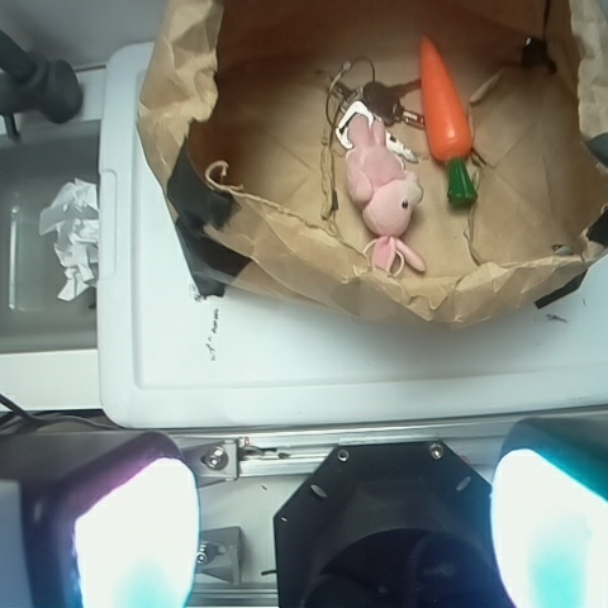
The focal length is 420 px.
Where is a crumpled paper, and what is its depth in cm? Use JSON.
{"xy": [74, 233], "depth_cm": 32.2}
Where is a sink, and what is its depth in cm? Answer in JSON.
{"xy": [8, 317], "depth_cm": 33.8}
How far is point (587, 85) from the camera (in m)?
0.190
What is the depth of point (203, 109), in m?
0.190
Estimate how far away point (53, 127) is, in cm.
32.0
